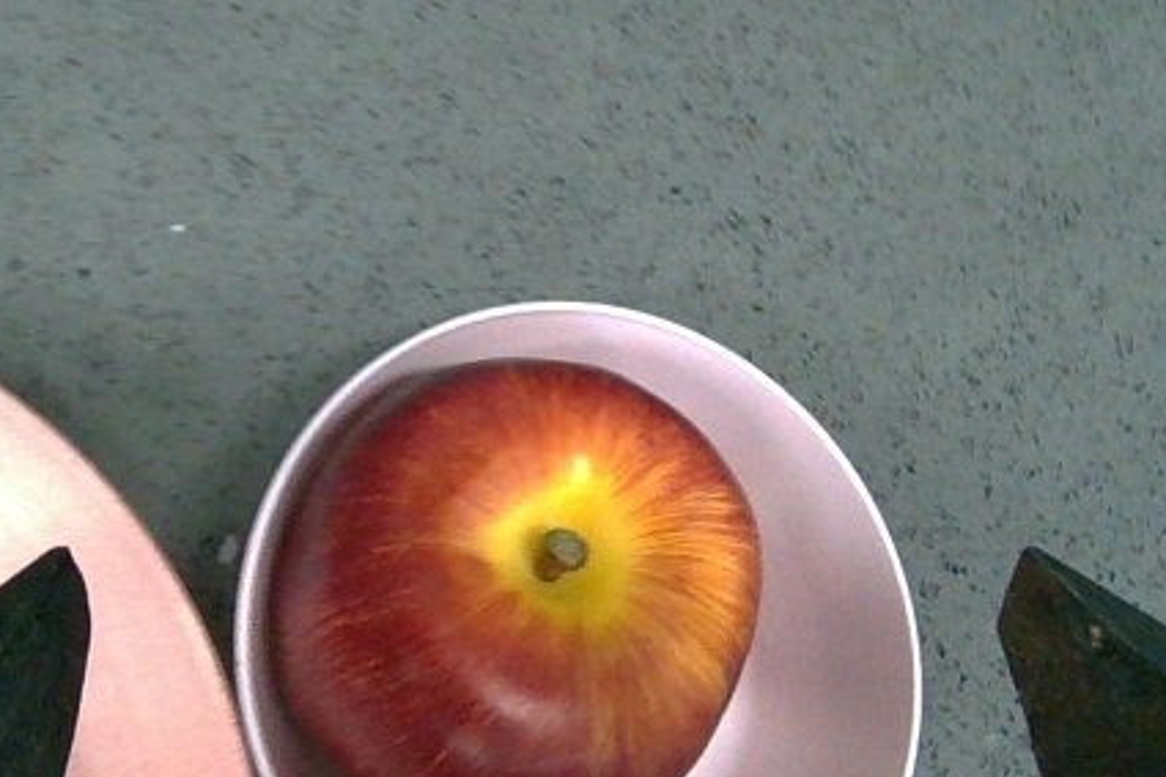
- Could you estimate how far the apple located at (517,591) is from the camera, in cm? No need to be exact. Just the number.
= 16
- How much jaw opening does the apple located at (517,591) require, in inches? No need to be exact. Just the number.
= 3
